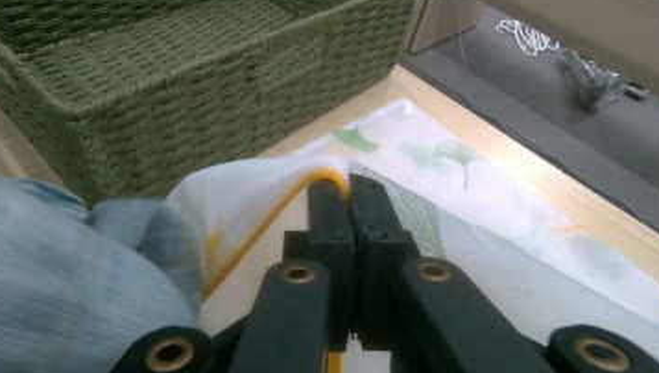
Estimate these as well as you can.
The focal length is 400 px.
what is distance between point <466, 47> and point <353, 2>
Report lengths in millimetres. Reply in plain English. Going straight from point <466, 47> to point <353, 2> covers 1814mm.
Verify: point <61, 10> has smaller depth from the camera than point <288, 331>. No.
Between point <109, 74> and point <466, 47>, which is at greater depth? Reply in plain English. Looking at point <109, 74> and point <466, 47>, the one further back is point <466, 47>.
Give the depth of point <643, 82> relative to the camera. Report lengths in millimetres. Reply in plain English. From the viewpoint of this photo, point <643, 82> is 1306mm away.
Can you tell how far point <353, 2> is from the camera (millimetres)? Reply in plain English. Along the camera's viewing axis, point <353, 2> is 357mm out.
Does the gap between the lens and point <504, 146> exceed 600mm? No.
